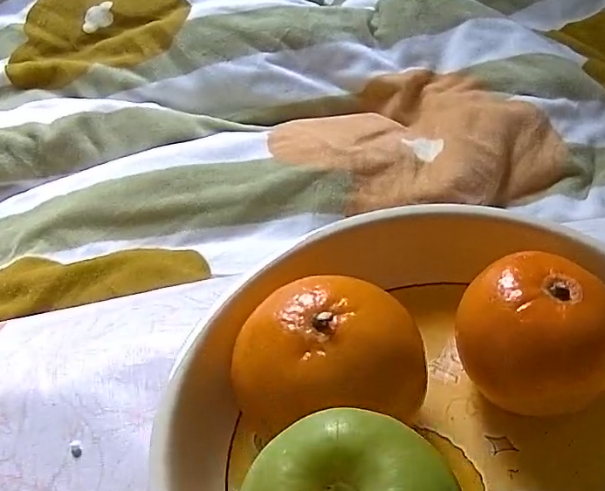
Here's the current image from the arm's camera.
the spot at pixel 71,393 range from camera (centimetres)	25
the spot at pixel 261,60 depth value (centimetres)	71
the spot at pixel 550,114 depth from viewpoint (centimetres)	64
